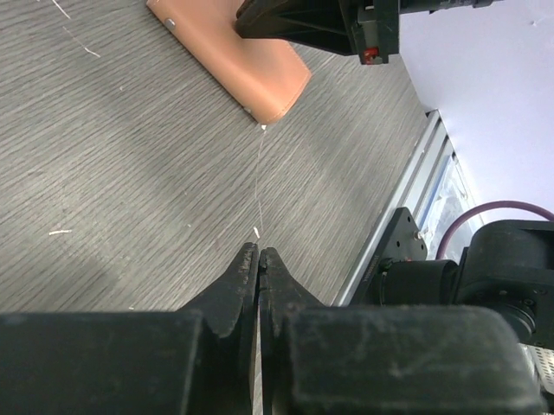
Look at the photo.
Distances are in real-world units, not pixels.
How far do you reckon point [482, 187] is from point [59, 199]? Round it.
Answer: 59 centimeters
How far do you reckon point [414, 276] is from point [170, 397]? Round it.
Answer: 32 centimeters
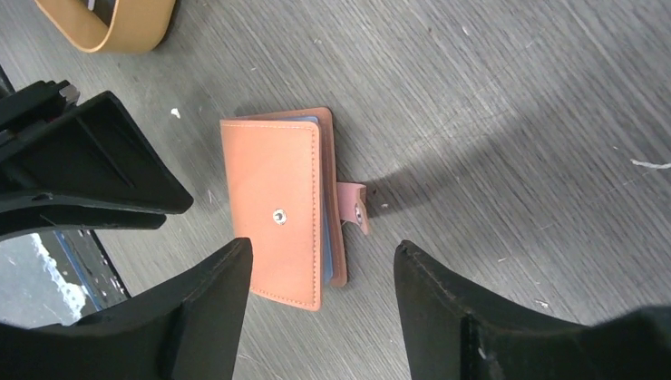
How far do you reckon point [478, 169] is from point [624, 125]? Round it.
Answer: 6 centimeters
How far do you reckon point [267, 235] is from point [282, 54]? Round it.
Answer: 10 centimeters
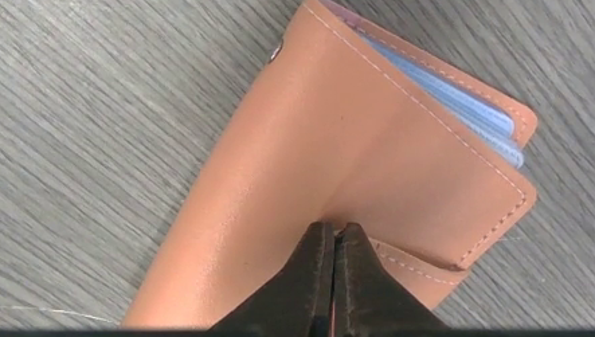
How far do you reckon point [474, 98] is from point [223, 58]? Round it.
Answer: 6 centimeters
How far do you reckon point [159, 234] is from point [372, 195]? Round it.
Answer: 6 centimeters
